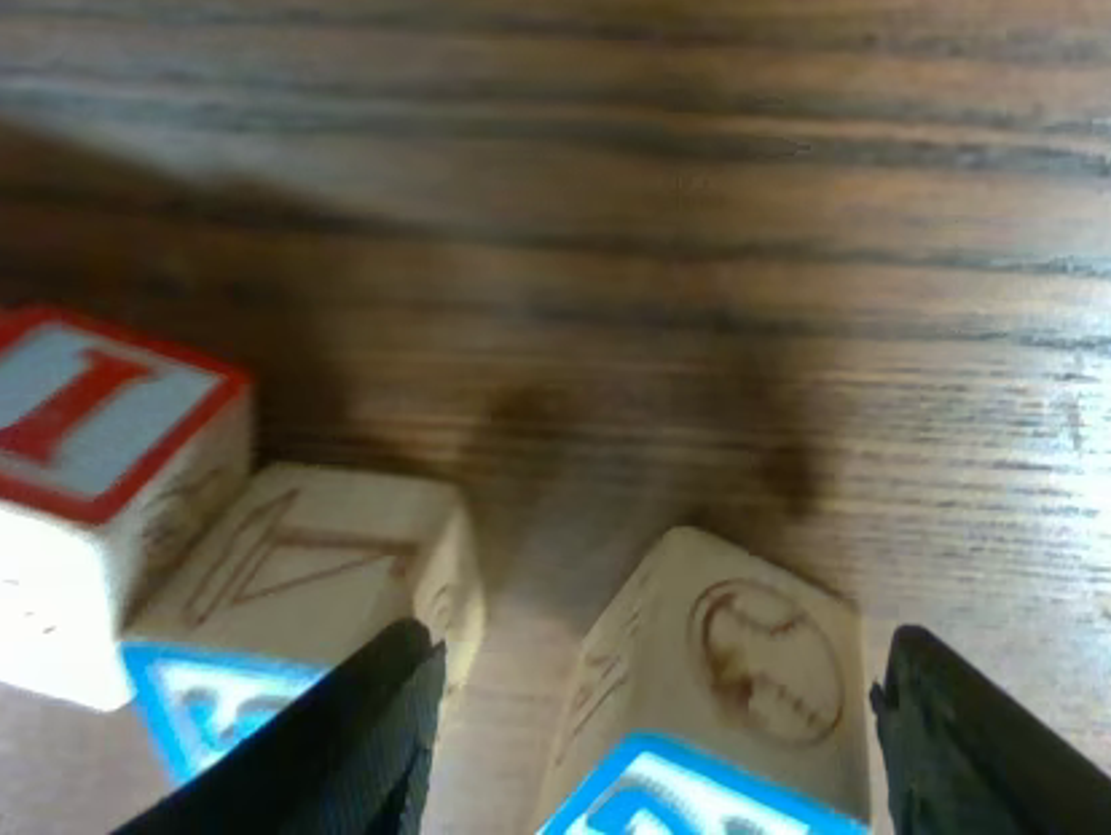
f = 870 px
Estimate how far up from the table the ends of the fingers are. about 0.8 inches
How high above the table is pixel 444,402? about 0.0 inches
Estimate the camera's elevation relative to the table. about 3.3 inches
